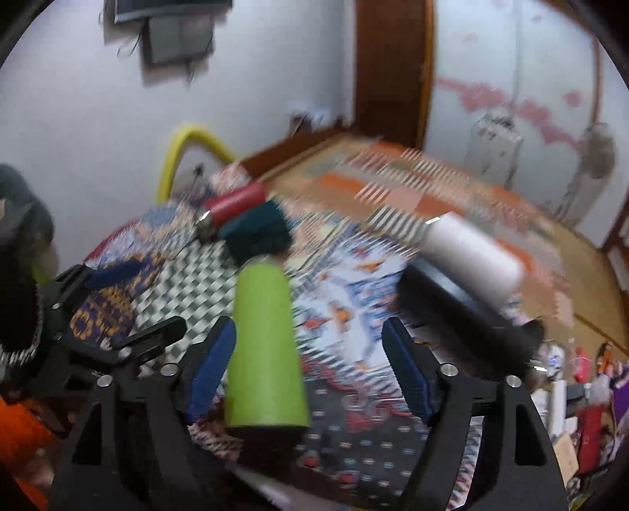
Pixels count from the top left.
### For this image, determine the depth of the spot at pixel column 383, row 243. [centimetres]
36.3 cm.

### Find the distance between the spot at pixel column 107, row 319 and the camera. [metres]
0.262 m.

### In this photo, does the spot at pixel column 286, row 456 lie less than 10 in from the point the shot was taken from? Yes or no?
Yes.

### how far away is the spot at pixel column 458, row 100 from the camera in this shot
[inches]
53.1 in.

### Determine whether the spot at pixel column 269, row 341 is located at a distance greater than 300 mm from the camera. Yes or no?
No.

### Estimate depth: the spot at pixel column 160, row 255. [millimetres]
332 mm.

